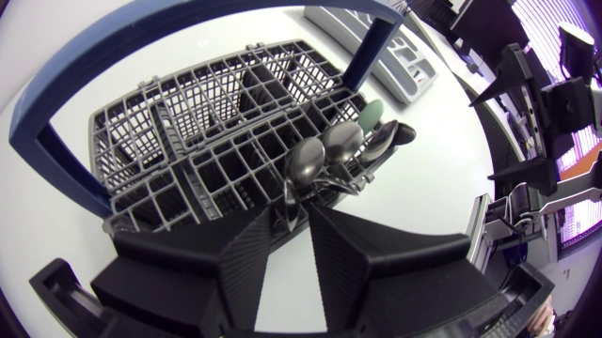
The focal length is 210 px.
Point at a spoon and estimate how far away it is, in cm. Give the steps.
Pixel: (305, 161)
Opposite edges: (305, 139), (305, 186)
Size in the image = 186 − 139 = 47 px
Real size ≈ 2.6 cm
Depth = focal length × real size / size in the image = 210 × 2.6 / 47 = 11.6 cm
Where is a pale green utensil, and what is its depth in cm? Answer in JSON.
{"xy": [373, 112], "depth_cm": 14.8}
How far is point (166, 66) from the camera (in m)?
0.284
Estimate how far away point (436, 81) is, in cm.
54.2
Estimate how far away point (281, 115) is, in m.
0.149
